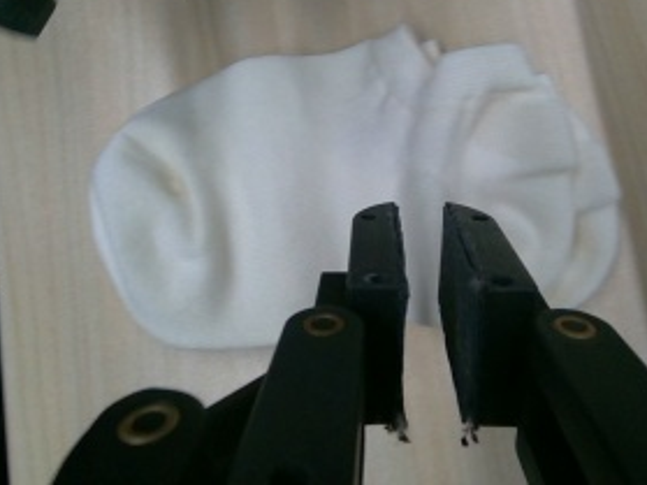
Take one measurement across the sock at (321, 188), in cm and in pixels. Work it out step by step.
Actual size ≈ 16.6 cm
Edge pixels: (91, 218), (606, 151)
Size in the image = sqrt((606 - 91)^2 + (218 - 151)^2) = 519 px
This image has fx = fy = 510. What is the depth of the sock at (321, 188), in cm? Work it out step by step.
Depth = focal length * actual size / size in the image = 510 * 16.6 / 519 = 16.3 cm
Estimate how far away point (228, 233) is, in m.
0.161
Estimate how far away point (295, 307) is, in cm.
15.6
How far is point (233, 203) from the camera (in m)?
0.162
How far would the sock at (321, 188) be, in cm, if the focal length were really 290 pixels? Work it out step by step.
Depth = focal length * actual size / size in the image = 290 * 16.6 / 519 = 9.3 cm
